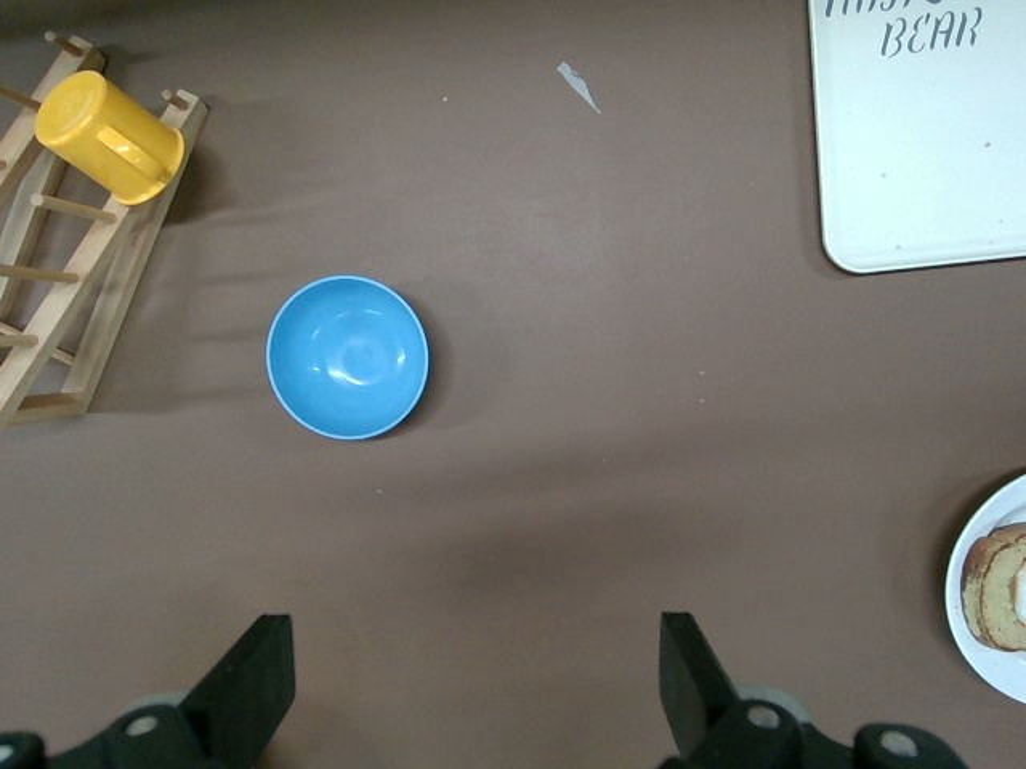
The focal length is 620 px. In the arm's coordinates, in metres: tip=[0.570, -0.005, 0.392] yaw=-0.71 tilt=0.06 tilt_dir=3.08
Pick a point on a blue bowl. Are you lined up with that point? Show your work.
Blue bowl: pixel (347, 345)
Going straight down, the gripper lands at: (528, 406)
Offset right in the picture ≈ -0.159 m
Offset up in the picture ≈ 0.057 m
Picture right, in the arm's axes = (cos(yaw), sin(yaw)) = (cos(-0.71), sin(-0.71)) = (0.758, -0.652)
Picture up, in the arm's axes = (-sin(yaw), cos(yaw)) = (0.652, 0.758)
Move = offset right × picture right + offset up × picture up = -0.159 × (0.758, -0.652) + 0.057 × (0.652, 0.758) = (-0.083, 0.147) m
Goal = tip + move = (0.570, -0.005) + (-0.083, 0.147) = (0.487, 0.142) m
Distance to move = √((-0.083)² + 0.147²) = 0.169 m
Lined up (within 0.02 m)? 0.169 ≥ 0.02, so no
